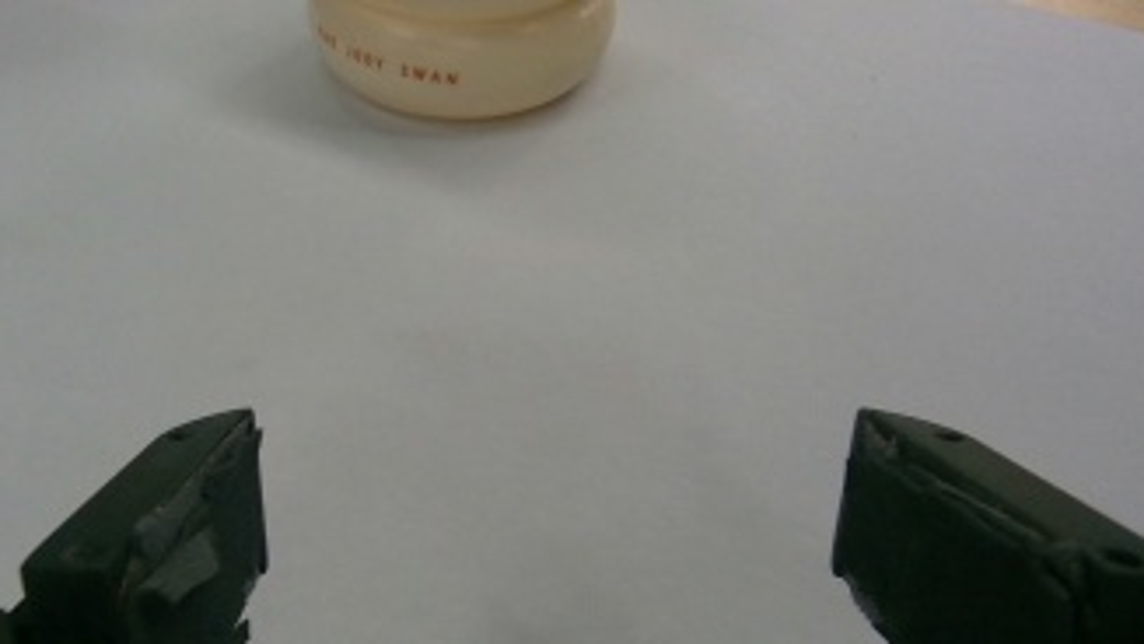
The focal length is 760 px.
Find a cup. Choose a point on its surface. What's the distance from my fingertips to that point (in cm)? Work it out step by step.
Where the fingertips would meet: pixel (538, 463), depth ≈ 11.2 cm
Cup: pixel (463, 54), depth ≈ 22.1 cm
Ahead = object depth − fingertip depth = 22.1 − 11.2 = 10.9 cm
Right of the fingertips ≈ -1.3 cm
Down from the fingertips ≈ -11.3 cm
Distance = √(ahead² + right² + down²) = √(10.9² + (-1.3)² + (-11.3)²) = 15.8 cm
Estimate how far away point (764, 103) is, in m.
0.256
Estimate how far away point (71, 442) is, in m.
0.173
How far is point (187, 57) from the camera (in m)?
0.270
